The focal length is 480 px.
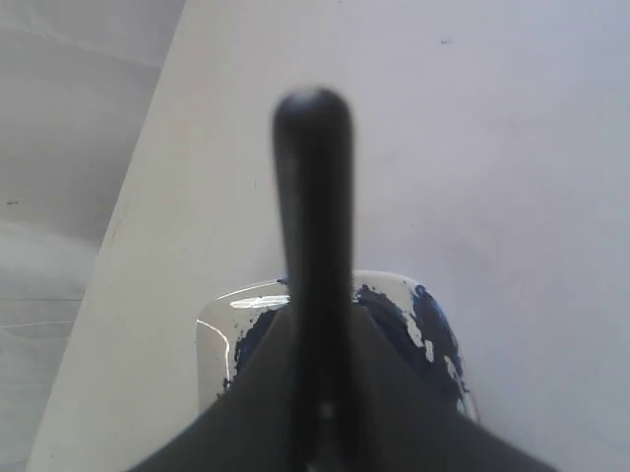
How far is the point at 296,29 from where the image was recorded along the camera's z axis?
1.178ft

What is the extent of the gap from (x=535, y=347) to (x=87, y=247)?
68.7 centimetres

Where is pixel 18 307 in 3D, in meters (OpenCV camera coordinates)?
(-0.456, 0.142, 0.756)

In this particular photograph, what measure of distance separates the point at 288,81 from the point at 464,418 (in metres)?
0.318

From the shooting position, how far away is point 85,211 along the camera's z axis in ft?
2.275

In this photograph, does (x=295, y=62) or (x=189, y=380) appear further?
(x=189, y=380)

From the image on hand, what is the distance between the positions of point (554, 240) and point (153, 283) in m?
0.410

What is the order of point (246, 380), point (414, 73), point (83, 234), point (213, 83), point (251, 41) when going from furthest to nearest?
1. point (83, 234)
2. point (213, 83)
3. point (251, 41)
4. point (414, 73)
5. point (246, 380)

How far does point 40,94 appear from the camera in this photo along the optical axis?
1.911 ft

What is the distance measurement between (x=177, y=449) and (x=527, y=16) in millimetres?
228

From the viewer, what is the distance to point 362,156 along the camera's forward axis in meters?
0.291

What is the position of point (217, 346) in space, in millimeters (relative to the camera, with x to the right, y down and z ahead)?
(-72, 98, 363)

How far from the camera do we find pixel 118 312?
0.571 meters

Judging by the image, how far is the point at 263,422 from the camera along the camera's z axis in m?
0.074

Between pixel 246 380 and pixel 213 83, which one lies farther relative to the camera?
pixel 213 83

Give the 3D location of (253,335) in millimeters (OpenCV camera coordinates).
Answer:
(-43, 85, 343)

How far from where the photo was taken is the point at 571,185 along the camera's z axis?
19.9 centimetres

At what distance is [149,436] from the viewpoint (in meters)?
0.474

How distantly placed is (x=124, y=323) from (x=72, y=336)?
0.672ft

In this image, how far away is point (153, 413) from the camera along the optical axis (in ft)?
1.547

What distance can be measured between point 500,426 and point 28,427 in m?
0.988

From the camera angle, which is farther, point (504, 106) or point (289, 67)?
point (289, 67)

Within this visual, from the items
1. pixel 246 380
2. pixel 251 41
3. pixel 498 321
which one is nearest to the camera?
pixel 246 380
